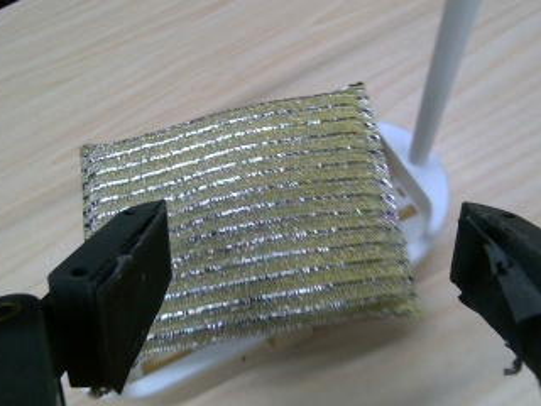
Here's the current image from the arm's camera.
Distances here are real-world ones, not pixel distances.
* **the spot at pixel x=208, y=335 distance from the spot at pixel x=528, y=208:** 14.1cm
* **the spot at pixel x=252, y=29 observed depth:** 23.2cm
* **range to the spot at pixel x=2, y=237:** 20.5cm
